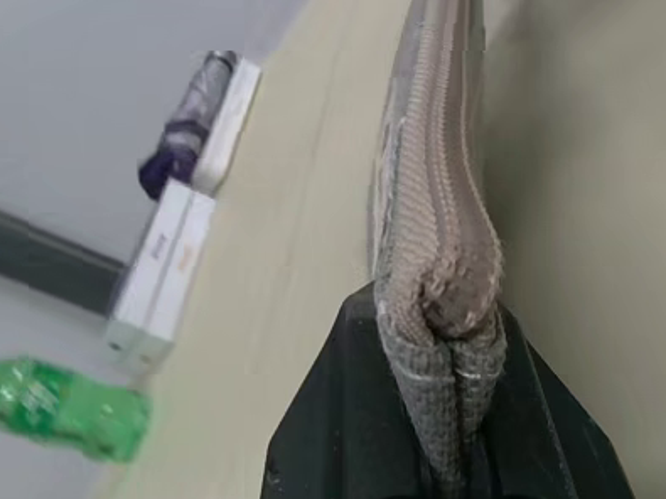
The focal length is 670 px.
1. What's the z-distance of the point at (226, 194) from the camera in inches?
24.7
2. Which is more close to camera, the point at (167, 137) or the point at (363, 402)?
point at (363, 402)
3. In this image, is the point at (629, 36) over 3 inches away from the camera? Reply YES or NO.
YES.
